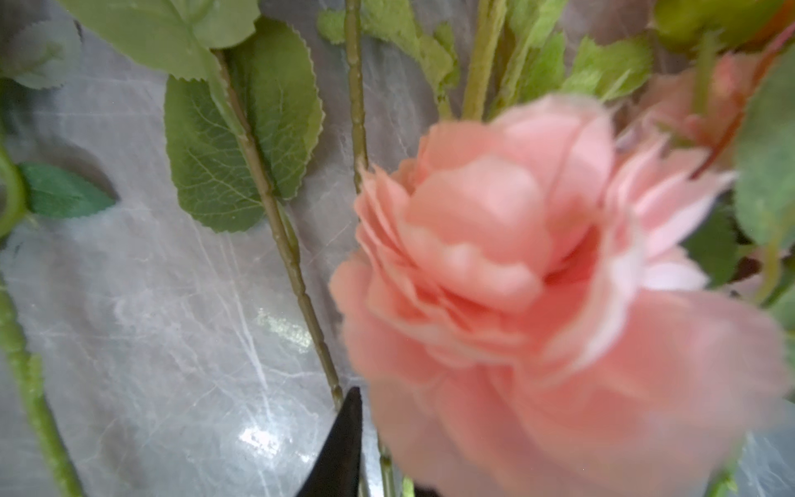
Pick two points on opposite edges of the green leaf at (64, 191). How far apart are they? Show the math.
True size ~ 1.7 cm
Opposite edges: (58, 217), (69, 171)
Size in the image = sqrt((69 - 58)**2 + (217 - 171)**2) = 47 px
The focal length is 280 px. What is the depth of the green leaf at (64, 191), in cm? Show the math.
Distance = focal length * true size / size in the image = 280 * 1.7 / 47 = 10.1 cm
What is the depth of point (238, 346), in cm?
11.4
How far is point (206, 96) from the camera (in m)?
0.103
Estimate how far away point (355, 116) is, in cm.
11.3
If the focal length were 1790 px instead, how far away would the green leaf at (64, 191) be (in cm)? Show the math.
Distance = focal length * true size / size in the image = 1790 * 1.7 / 47 = 64.7 cm
